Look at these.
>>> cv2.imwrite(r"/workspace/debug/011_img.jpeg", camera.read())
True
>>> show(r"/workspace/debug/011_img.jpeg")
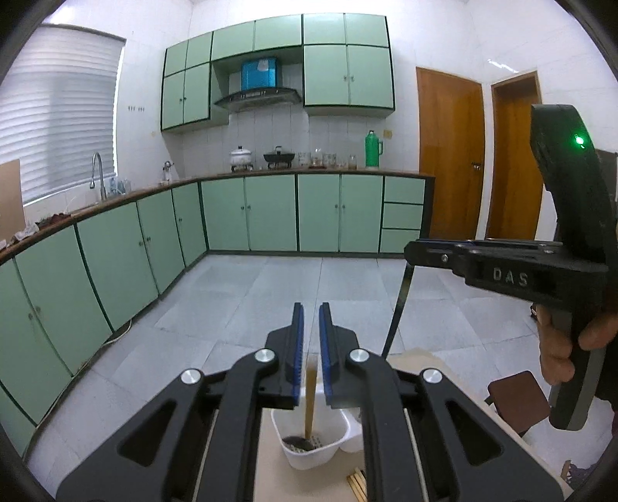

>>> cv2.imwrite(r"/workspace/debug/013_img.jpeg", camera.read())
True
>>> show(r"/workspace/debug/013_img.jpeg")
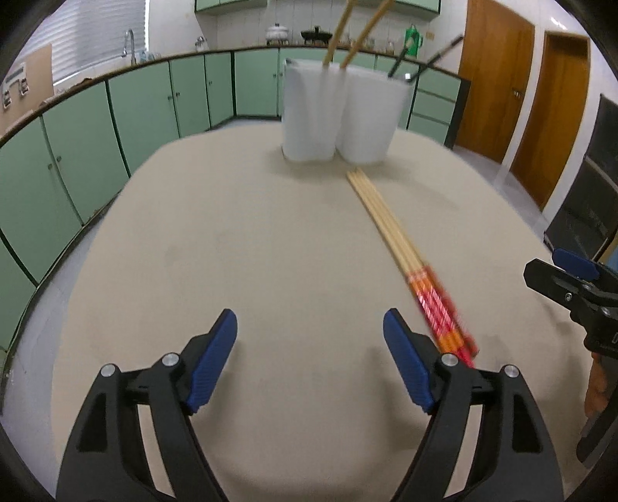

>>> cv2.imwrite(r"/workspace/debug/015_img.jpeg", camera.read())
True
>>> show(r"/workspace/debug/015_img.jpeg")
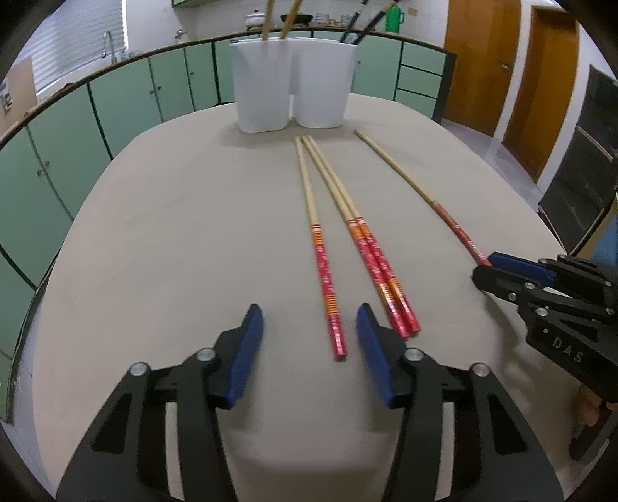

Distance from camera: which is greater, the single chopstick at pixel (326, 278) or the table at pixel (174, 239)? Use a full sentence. Given the single chopstick at pixel (326, 278) and the table at pixel (174, 239), the farther one from the lens is the table.
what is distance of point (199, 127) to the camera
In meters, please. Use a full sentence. From where the picture was taken, point (199, 127) is about 0.30m away.
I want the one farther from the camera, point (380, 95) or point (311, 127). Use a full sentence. When point (380, 95) and point (311, 127) are compared by camera distance, the farther is point (380, 95).
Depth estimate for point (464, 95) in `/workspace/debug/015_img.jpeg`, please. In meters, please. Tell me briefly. The distance from the camera to point (464, 95) in `/workspace/debug/015_img.jpeg` is 1.82m.
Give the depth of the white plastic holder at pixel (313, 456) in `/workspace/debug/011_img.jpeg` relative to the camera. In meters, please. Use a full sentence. The camera sees the white plastic holder at pixel (313, 456) in `/workspace/debug/011_img.jpeg` at a depth of 0.18m.
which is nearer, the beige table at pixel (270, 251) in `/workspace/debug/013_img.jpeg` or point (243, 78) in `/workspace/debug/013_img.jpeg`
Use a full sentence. Of point (243, 78) in `/workspace/debug/013_img.jpeg` and the beige table at pixel (270, 251) in `/workspace/debug/013_img.jpeg`, the one nearer the lens is the beige table at pixel (270, 251) in `/workspace/debug/013_img.jpeg`.
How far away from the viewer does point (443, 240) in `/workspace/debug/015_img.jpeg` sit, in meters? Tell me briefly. Point (443, 240) in `/workspace/debug/015_img.jpeg` lies at roughly 0.16m from the camera.
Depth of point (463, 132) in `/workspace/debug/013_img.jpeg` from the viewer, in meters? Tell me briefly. The range from the camera to point (463, 132) in `/workspace/debug/013_img.jpeg` is 2.08m.
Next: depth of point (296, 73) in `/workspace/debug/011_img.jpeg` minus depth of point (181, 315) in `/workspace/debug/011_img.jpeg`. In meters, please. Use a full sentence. From the camera, point (296, 73) in `/workspace/debug/011_img.jpeg` is more distant than point (181, 315) in `/workspace/debug/011_img.jpeg` by 0.66m.
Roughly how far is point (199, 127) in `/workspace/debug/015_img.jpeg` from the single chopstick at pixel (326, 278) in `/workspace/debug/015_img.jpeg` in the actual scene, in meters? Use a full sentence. distance from point (199, 127) in `/workspace/debug/015_img.jpeg` to the single chopstick at pixel (326, 278) in `/workspace/debug/015_img.jpeg` is roughly 0.32m
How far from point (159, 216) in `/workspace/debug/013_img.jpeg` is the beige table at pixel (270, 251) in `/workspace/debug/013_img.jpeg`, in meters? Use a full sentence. The 3D distance between the beige table at pixel (270, 251) in `/workspace/debug/013_img.jpeg` and point (159, 216) in `/workspace/debug/013_img.jpeg` comes to 0.13m.
